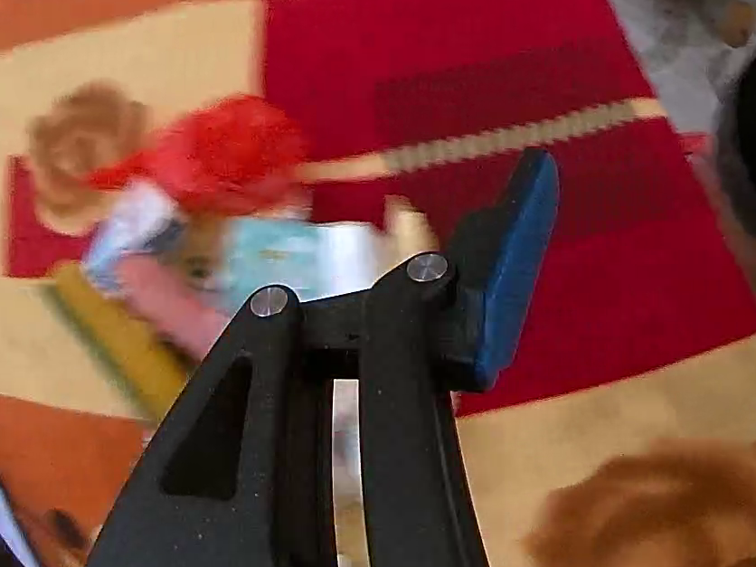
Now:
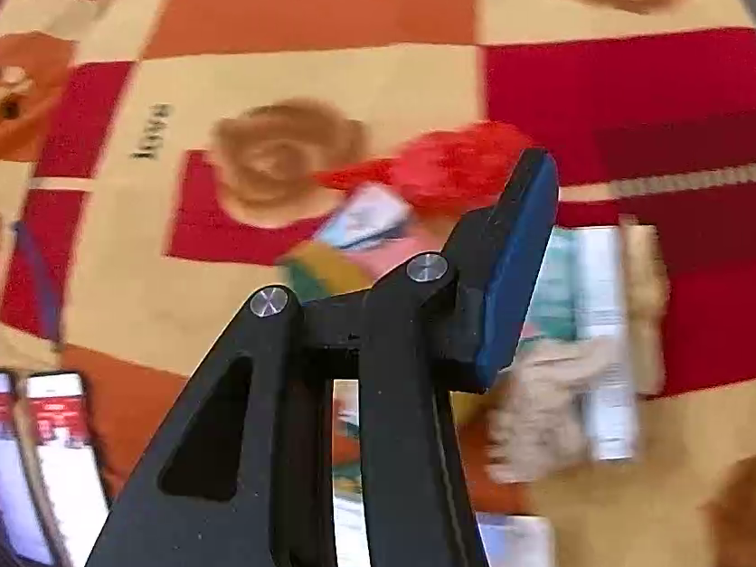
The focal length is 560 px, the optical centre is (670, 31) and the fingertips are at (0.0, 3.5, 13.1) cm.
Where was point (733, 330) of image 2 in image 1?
[536, 334]
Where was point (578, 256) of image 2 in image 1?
[323, 256]
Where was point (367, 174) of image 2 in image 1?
[133, 169]
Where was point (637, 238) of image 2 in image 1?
[405, 227]
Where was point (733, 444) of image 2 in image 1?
[544, 472]
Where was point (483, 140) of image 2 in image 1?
[227, 121]
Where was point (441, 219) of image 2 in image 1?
[210, 218]
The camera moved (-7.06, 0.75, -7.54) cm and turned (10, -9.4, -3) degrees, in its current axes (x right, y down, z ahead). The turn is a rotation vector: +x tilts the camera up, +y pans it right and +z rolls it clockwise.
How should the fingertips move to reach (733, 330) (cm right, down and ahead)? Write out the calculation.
Match in image 1: (536, 334)
Lens distortion: too large to triangulate
Depth ≈ 28.4 cm
Right of the camera ≈ 3.6 cm
Down from the camera ≈ 17.0 cm
Offset = (right, down, depth) - fingertips = (3.6, 17.0, 28.4) - (0.0, 3.5, 13.1) = (3.6, 13.5, 15.3) cm
If I closed now, would that point be between the fingertips? no
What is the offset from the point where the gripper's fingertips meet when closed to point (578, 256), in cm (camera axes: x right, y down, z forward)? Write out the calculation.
Match in image 1: (323, 256)
Lens distortion: too large to triangulate
Depth ≈ 26.1 cm
Right of the camera ≈ -4.6 cm
Down from the camera ≈ 11.3 cm
Offset = (right, down, depth) - fingertips = (-4.6, 11.3, 26.1) - (0.0, 3.5, 13.1) = (-4.6, 7.8, 13.0) cm
If I closed now, would that point be between the fingertips? no
